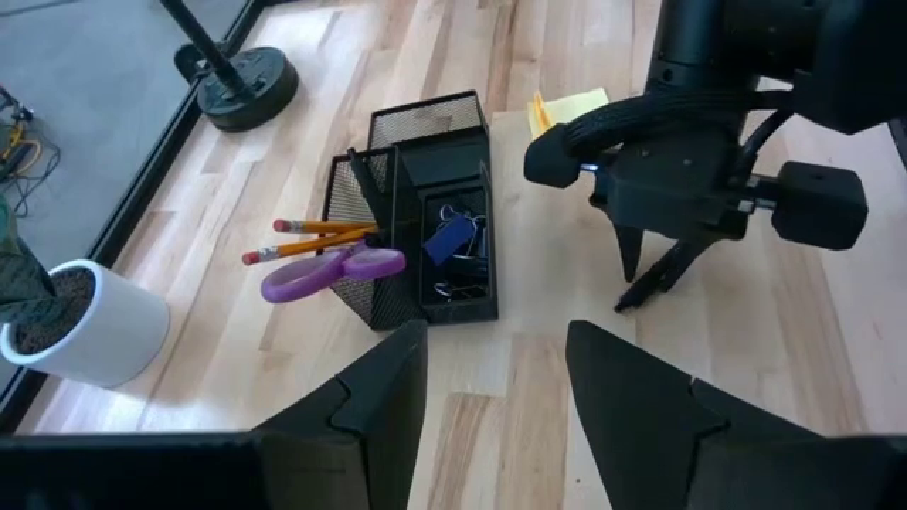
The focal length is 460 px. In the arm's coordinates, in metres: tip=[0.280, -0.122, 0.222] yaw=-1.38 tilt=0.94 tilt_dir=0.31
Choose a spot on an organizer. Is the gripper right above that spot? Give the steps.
Organizer: pixel (370, 196)
Where the gripper would land: (532, 479)
Offset right in the picture ≈ -0.103 m
Offset up in the picture ≈ 0.190 m
Picture right, in the arm's axes = (cos(yaw), sin(yaw)) = (cos(-1.38), sin(-1.38)) = (0.190, -0.982)
Picture up, in the arm's axes = (-sin(yaw), cos(yaw)) = (0.982, 0.190)
Move = offset right × picture right + offset up × picture up = -0.103 × (0.190, -0.982) + 0.190 × (0.982, 0.190) = (0.167, 0.137) m
New position = tip + move = (0.280, -0.122) + (0.167, 0.137) = (0.447, 0.015) m
Distance to move = √(0.167² + 0.137²) = 0.216 m
Lined up (within 0.02 m)? 0.216 ≥ 0.02, so no
